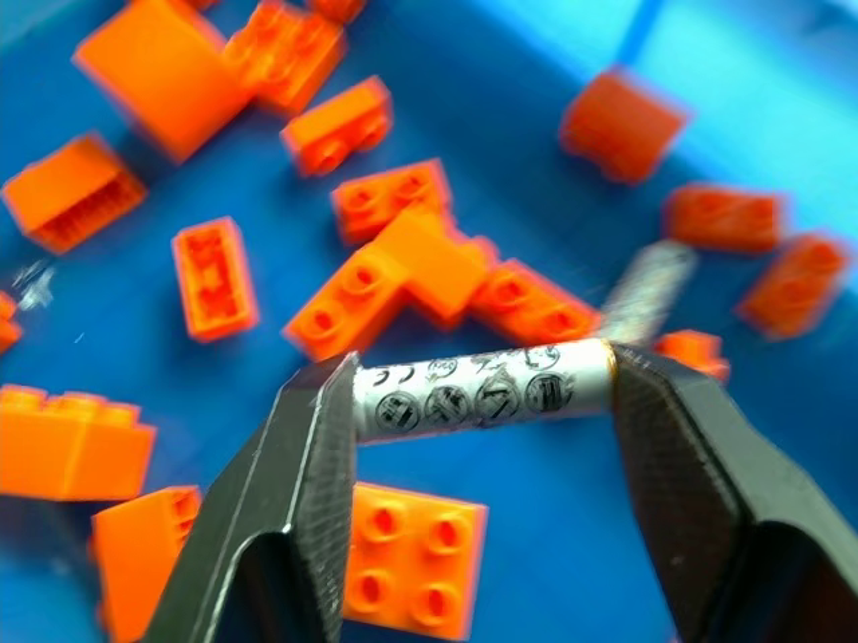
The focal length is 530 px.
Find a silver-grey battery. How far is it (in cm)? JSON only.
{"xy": [561, 381], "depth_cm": 9.8}
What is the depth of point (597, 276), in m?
0.16
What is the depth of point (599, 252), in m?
0.16
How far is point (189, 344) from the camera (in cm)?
15.3
